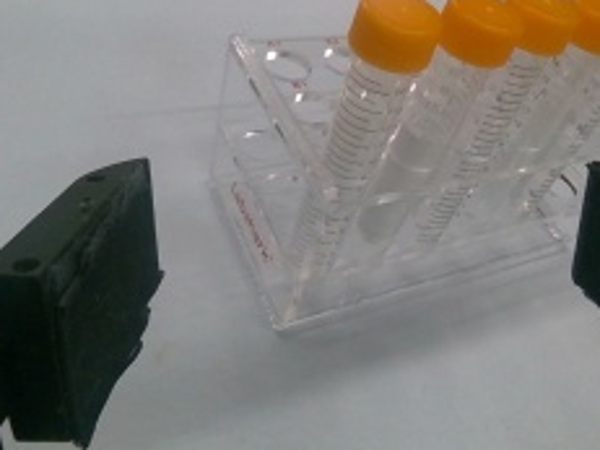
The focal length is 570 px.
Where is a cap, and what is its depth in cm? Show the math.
Pixel: (396, 24)
Opposite edges: (354, 17), (435, 44)
Apparent span = √((435 - 354)² + (44 - 17)²) = 85 px
True span ≈ 2.0 cm
Depth = focal length × true span / apparent span = 570 × 2.0 / 85 = 13.4 cm
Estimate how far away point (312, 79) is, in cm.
19.5
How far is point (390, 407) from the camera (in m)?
0.194
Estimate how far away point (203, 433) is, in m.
0.174
